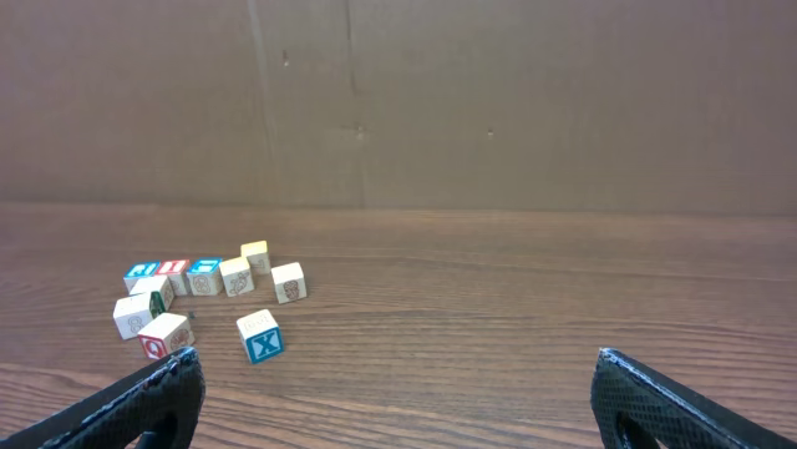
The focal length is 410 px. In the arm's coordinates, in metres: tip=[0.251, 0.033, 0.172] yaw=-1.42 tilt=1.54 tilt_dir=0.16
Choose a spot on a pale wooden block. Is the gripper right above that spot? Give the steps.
Pale wooden block: pixel (289, 276)
Spot straight below the gripper: below the picture
Error right in the picture ≈ -0.124 m
Error up in the picture ≈ 0.289 m
Picture right, in the arm's axes = (cos(yaw), sin(yaw)) = (cos(-1.42), sin(-1.42)) = (0.150, -0.989)
Picture up, in the arm's axes = (-sin(yaw), cos(yaw)) = (0.989, 0.150)
Move = error right · picture right + error up · picture up = -0.124 · (0.150, -0.989) + 0.289 · (0.989, 0.150) = (0.267, 0.166) m
New position = tip + move = (0.251, 0.033) + (0.267, 0.166) = (0.518, 0.199) m
Distance to move = √(0.267² + 0.166²) = 0.314 m
Lined up (within 0.02 m)? 0.314 ≥ 0.02, so no
